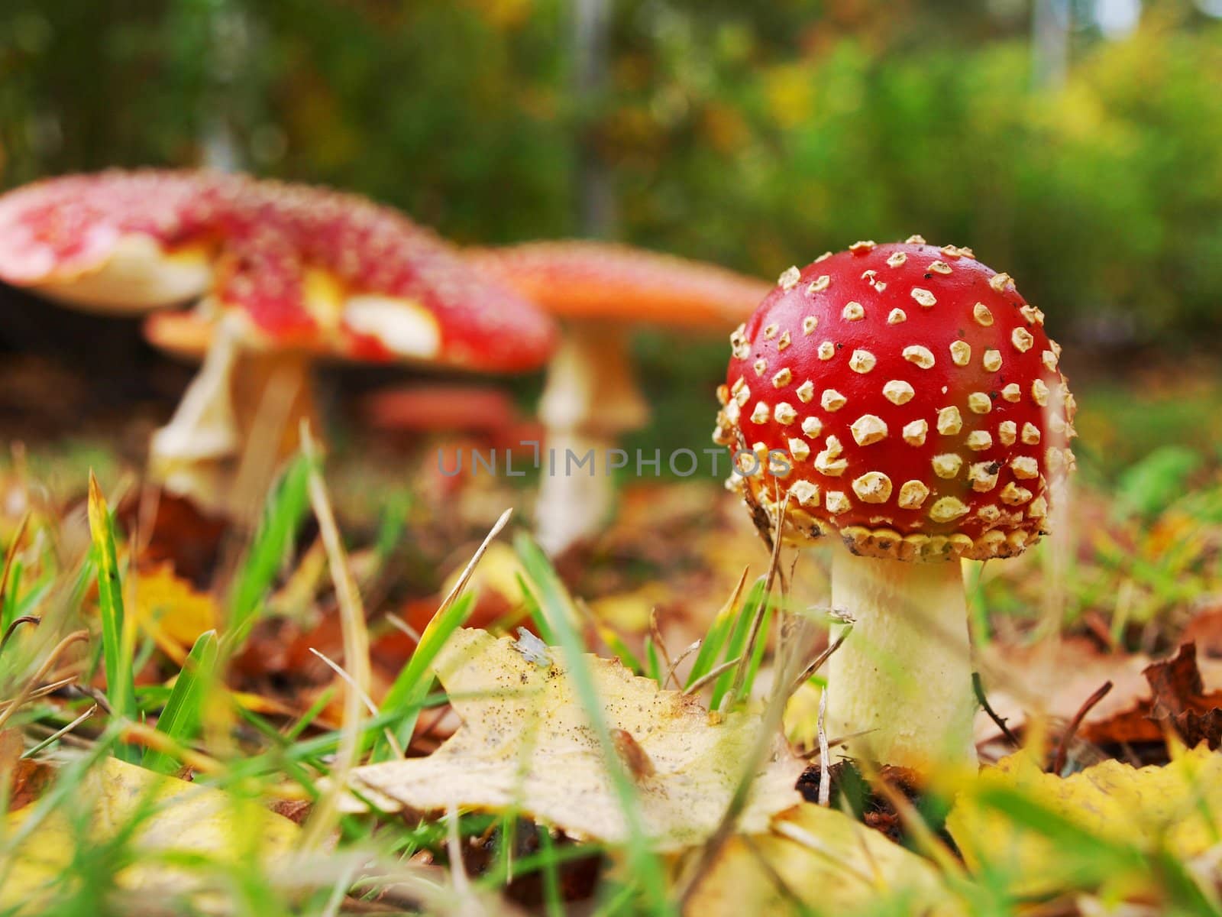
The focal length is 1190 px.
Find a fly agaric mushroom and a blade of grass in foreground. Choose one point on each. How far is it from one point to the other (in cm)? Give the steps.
Fly agaric mushroom: at (901, 464), depth ≈ 18.9 cm
Blade of grass in foreground: at (113, 614), depth ≈ 18.3 cm
Gap across the image ≈ 12.5 cm
Depth gap = 18.9 - 18.3 = 0.6 cm
Total distance = √(gap across the image² + depth gap²) = √(12.5² + 0.6²) = 12.5 cm
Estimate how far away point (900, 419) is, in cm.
18.7
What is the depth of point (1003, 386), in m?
0.187
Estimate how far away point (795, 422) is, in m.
0.194
